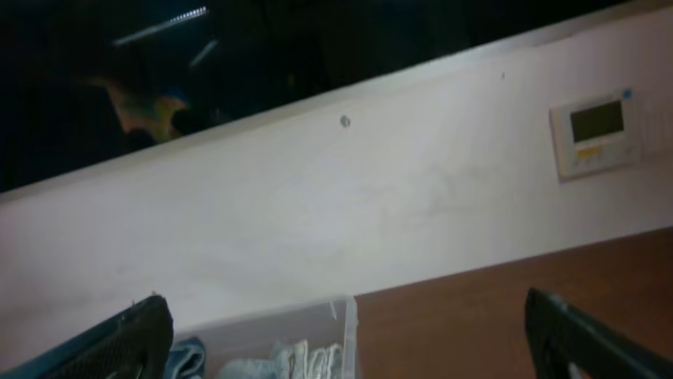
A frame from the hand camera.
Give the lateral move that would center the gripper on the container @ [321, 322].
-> 0.6 inches to the left
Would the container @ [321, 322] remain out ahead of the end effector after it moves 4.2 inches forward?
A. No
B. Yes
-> B.
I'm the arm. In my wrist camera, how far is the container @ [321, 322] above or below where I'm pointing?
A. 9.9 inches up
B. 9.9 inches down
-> B.
